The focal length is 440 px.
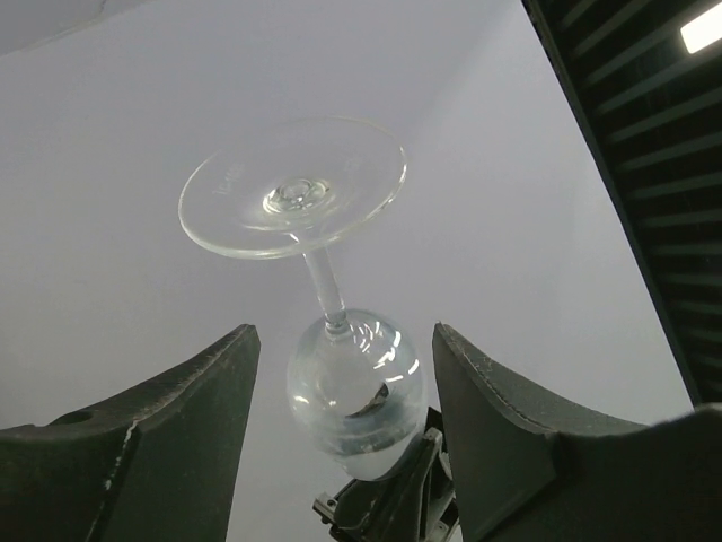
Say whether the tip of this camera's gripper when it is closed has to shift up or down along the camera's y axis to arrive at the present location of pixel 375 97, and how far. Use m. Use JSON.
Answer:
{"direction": "up", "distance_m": 0.266}

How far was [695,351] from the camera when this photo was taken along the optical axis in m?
2.189

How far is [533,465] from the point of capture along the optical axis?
63 mm

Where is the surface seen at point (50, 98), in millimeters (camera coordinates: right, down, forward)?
(-430, -243, 598)

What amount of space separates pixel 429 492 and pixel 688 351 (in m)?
2.556

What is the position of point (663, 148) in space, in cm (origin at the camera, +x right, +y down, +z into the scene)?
(127.1, -54.3, 185.8)

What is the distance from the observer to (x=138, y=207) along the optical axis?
0.607m

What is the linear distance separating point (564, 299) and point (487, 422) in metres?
0.610

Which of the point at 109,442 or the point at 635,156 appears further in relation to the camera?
the point at 635,156

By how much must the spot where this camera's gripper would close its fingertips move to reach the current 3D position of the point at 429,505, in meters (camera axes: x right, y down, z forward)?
(0.047, 0.125, 0.128)

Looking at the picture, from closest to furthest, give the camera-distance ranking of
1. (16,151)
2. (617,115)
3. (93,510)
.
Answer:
(93,510)
(16,151)
(617,115)

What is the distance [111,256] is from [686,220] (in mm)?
2203

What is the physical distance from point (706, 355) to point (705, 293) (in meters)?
0.359

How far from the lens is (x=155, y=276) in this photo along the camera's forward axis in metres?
0.610

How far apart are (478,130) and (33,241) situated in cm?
63.5

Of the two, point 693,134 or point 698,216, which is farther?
point 698,216

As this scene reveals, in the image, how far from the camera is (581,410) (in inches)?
3.10

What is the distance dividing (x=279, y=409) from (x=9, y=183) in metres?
0.481

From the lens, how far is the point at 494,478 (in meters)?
0.080

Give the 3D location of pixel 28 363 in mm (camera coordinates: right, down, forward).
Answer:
(-460, 118, 598)

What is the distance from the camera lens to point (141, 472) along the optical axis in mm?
71

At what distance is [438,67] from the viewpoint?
2.011 ft

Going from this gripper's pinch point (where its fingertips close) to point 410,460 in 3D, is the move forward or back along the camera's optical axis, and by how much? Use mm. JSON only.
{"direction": "forward", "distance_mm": 86}

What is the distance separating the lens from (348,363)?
0.188 metres

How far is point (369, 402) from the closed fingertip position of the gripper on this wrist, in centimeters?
5.6

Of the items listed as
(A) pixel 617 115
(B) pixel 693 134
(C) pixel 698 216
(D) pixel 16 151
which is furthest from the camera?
(A) pixel 617 115

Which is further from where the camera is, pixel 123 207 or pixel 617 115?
pixel 617 115
